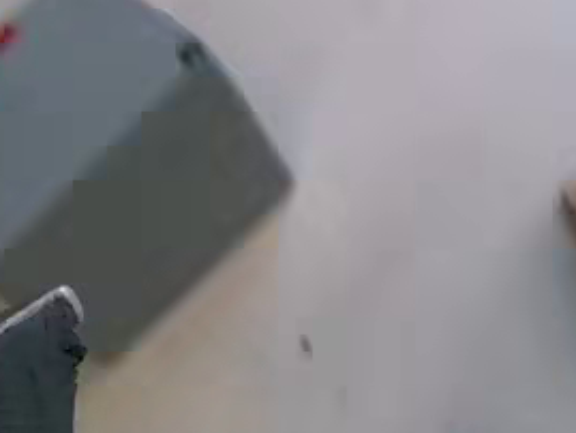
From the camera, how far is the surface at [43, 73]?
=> 7.9 inches
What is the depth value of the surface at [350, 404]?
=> 7.2 inches
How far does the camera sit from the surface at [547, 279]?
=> 7.4 inches
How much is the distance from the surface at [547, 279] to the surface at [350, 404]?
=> 2.1 inches
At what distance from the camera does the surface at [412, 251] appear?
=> 7.9 inches
